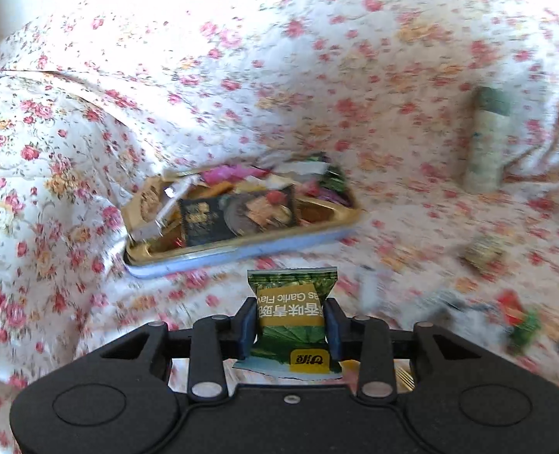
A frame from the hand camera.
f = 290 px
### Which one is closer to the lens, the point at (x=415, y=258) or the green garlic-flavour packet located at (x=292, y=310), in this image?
The green garlic-flavour packet located at (x=292, y=310), it seems.

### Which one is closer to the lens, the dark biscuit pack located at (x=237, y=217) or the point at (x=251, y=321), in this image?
The point at (x=251, y=321), it seems.

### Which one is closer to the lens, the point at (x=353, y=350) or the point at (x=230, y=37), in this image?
The point at (x=353, y=350), it seems.

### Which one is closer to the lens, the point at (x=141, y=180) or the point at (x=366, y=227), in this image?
The point at (x=366, y=227), it seems.

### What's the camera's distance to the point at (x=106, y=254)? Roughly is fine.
377 millimetres.

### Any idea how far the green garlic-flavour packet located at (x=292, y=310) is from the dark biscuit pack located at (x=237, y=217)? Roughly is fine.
Just about 203 millimetres.

